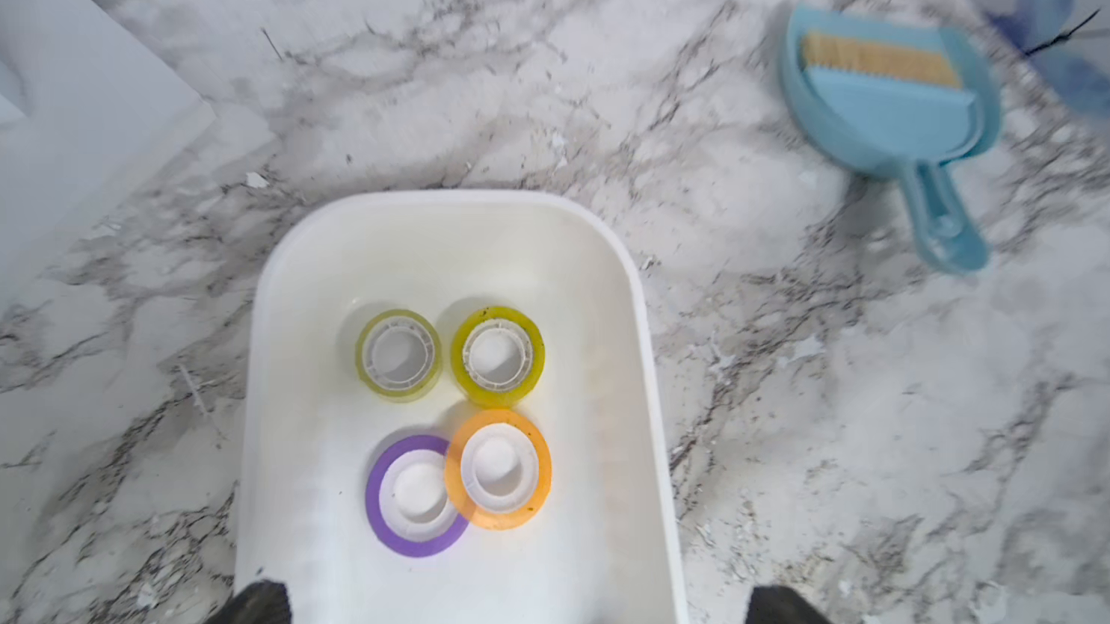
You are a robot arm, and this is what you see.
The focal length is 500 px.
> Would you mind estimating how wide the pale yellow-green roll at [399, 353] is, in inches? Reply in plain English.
The true width of the pale yellow-green roll at [399, 353] is 1.6 in.
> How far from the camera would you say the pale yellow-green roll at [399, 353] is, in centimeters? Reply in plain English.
From where the picture was taken, the pale yellow-green roll at [399, 353] is about 25.0 cm away.
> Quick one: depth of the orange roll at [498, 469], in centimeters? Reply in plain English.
The orange roll at [498, 469] appears at a camera distance of 24.5 cm.
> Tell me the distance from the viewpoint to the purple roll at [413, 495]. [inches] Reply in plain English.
The purple roll at [413, 495] appears at a camera distance of 9.4 in.
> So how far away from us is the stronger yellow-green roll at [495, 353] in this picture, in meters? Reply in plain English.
From where the picture was taken, the stronger yellow-green roll at [495, 353] is about 0.258 m away.
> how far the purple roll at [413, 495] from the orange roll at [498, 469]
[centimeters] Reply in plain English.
In the real scene, the purple roll at [413, 495] and the orange roll at [498, 469] are separated by 4.2 cm, point to point.
